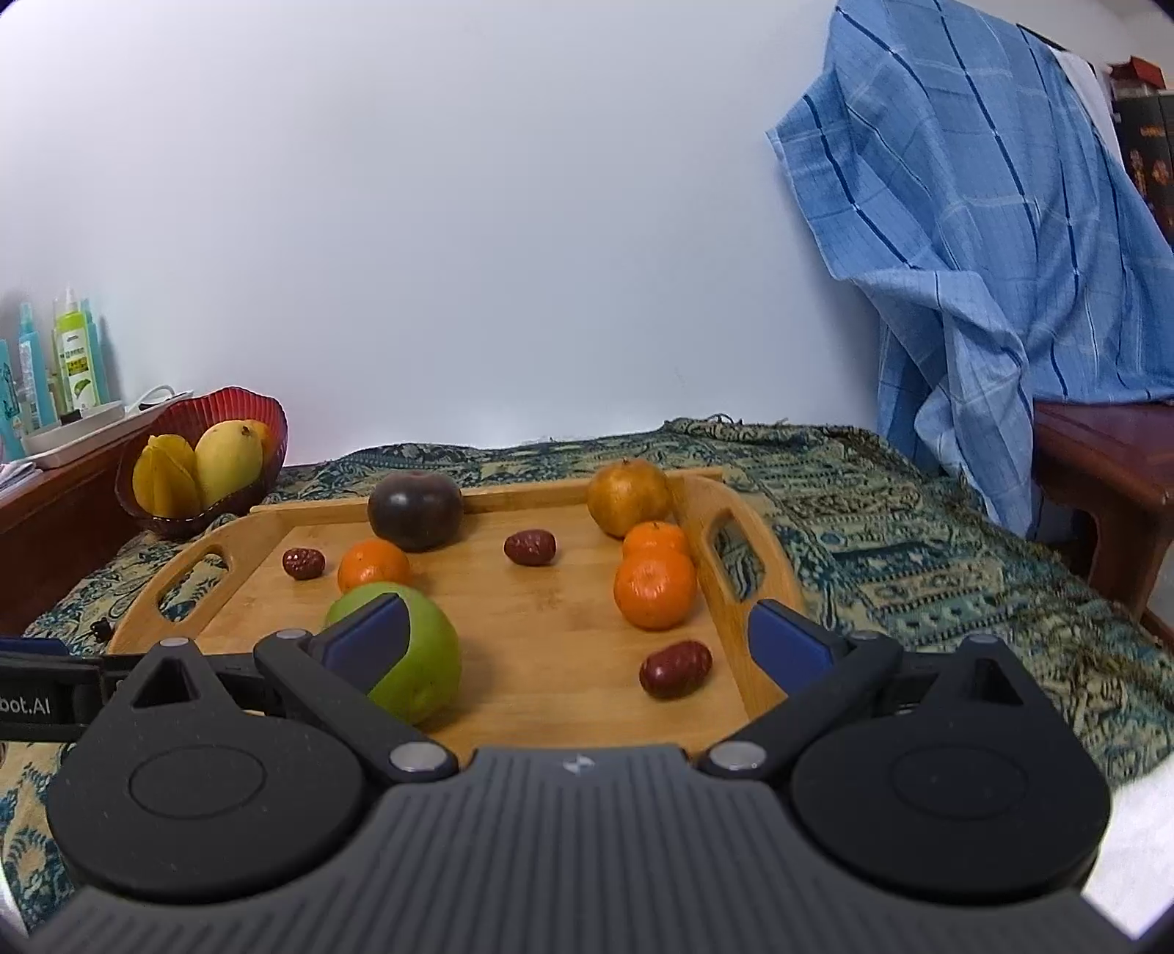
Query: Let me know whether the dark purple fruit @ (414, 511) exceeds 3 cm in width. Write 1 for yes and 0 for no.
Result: 1
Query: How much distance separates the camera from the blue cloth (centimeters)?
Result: 44.6
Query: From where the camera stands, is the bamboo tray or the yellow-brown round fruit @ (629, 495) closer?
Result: bamboo tray
